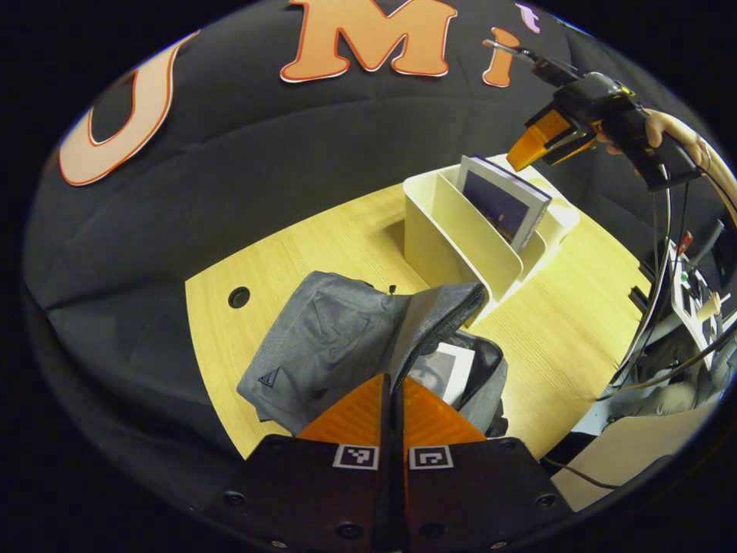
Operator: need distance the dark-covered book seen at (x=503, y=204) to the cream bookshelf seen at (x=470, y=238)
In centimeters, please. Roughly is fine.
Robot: ~10 cm
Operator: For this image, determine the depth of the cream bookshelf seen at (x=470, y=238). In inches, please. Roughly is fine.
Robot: ~16 in
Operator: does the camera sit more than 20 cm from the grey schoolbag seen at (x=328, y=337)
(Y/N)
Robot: Y
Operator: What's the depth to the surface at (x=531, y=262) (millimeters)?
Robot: ~409 mm
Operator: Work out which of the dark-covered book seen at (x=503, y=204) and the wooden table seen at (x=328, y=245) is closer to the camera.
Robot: The dark-covered book
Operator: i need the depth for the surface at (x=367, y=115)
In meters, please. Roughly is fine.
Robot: ~0.40 m
